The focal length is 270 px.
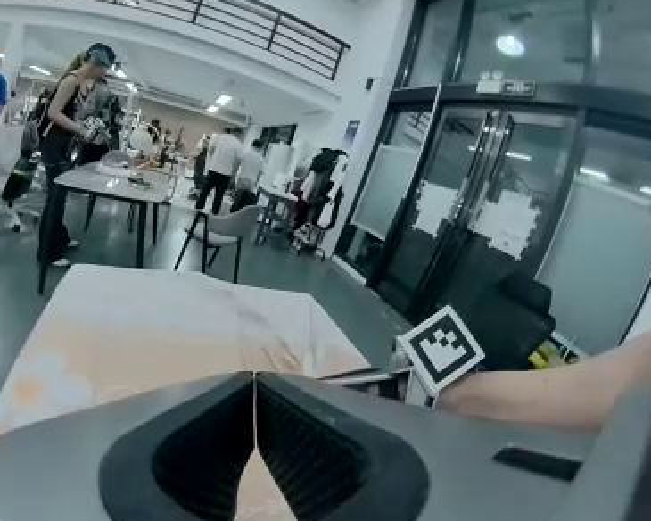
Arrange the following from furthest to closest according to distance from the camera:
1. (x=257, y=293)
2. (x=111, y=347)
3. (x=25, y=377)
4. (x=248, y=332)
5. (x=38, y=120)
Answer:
(x=38, y=120)
(x=257, y=293)
(x=248, y=332)
(x=111, y=347)
(x=25, y=377)

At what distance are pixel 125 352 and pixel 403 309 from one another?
10.534 feet

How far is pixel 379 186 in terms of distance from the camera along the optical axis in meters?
3.889

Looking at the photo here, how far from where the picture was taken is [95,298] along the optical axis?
0.416 metres

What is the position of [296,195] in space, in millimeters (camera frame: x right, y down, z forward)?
(-426, -1033, 4193)

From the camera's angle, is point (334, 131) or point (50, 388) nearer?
point (50, 388)

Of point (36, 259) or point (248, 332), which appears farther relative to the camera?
point (36, 259)

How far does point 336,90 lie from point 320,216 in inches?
94.27

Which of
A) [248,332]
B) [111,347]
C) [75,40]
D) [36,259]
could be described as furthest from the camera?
[75,40]

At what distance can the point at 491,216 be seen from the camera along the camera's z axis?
258.3 centimetres

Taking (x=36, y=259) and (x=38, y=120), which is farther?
(x=36, y=259)

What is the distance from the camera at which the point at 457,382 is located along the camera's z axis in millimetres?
277

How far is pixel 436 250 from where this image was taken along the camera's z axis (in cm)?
304.7

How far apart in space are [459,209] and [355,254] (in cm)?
166.0

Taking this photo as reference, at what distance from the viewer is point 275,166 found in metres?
5.022

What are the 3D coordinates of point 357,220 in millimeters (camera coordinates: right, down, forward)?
(495, -602, 4145)

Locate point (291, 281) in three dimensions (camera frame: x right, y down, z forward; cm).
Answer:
(-35.7, 22.4, 290.6)

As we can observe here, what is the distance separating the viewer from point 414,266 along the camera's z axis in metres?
3.256

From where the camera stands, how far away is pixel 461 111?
9.424 feet

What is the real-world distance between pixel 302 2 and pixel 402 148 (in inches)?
121.19

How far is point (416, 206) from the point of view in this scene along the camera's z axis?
3.323 metres

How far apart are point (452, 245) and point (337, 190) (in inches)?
63.08

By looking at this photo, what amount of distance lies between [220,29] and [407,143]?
131.03 inches
